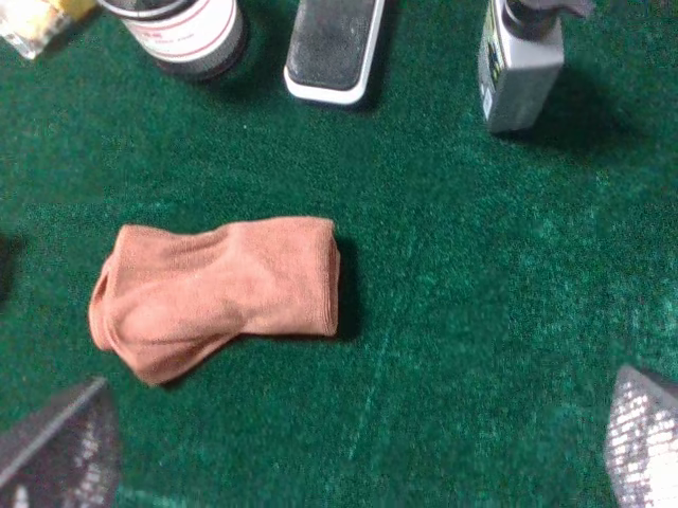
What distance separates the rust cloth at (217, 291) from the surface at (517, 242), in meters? They're about 0.214 m apart.
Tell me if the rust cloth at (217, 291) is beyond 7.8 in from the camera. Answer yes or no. yes
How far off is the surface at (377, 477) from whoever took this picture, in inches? Close to 17.2 in.
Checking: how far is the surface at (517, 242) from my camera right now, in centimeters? Depth: 46.0 cm.
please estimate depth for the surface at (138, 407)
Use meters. Roughly 0.464 m from the viewpoint.
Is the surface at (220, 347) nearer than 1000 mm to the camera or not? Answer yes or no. yes
